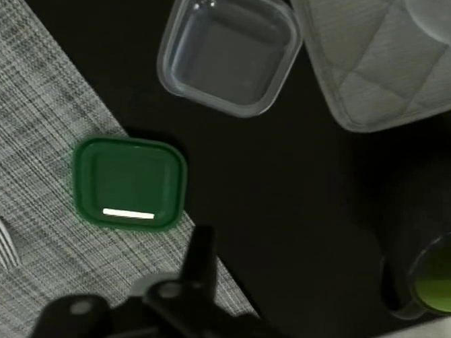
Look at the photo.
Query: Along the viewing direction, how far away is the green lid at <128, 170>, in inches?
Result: Around 16.0 in.
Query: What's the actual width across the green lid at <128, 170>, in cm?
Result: Around 9.2 cm.
